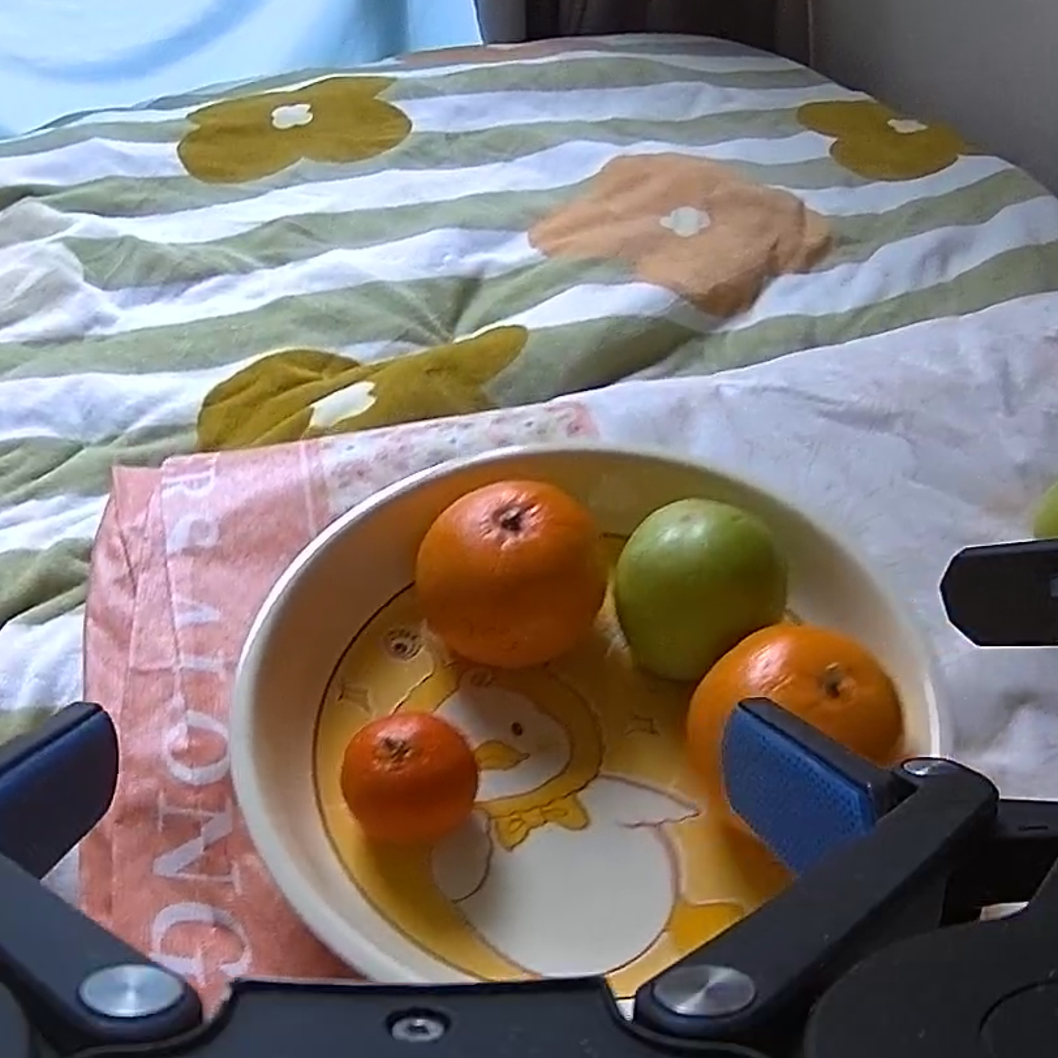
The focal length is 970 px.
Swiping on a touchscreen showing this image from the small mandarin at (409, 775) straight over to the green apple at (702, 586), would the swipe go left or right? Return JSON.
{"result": "right"}
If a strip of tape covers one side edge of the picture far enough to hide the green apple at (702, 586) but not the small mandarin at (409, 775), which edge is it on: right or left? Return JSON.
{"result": "right"}
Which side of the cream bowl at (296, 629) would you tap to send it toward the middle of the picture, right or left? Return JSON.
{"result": "left"}
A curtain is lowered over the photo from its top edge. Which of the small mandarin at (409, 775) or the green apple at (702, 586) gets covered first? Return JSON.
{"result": "the green apple"}
